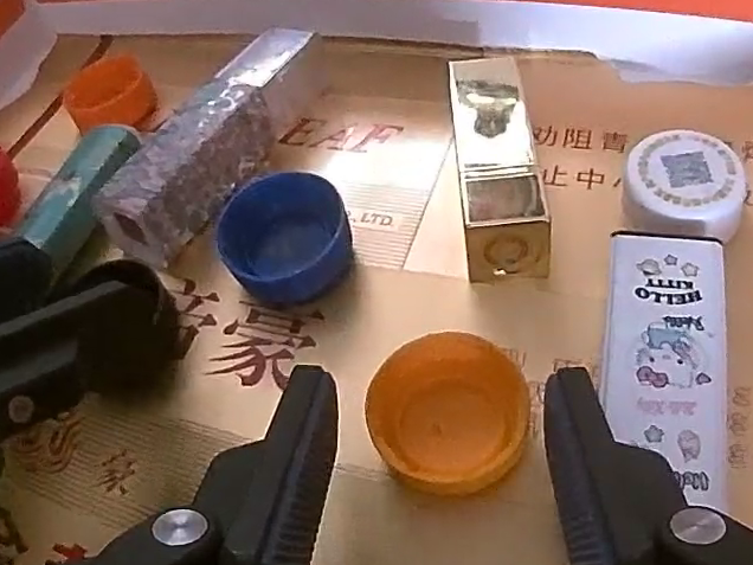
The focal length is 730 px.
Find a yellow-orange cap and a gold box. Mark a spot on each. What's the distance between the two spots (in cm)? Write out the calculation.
Yellow-orange cap: at (449, 412), depth ~ 13.6 cm
Gold box: at (502, 175), depth ~ 15.9 cm
Offset across the image ~ 4.7 cm
Depth offset = 15.9 - 13.6 = 2.3 cm
Straight-line distance = sqrt(offset across the image**2 + depth offset**2) = sqrt(4.7**2 + 2.3**2) = 5.2 cm
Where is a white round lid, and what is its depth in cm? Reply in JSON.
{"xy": [682, 184], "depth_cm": 15.9}
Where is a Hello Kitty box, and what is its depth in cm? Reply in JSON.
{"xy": [668, 335], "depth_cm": 13.4}
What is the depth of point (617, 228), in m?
0.166
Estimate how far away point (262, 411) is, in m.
0.146
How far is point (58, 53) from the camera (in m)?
0.261
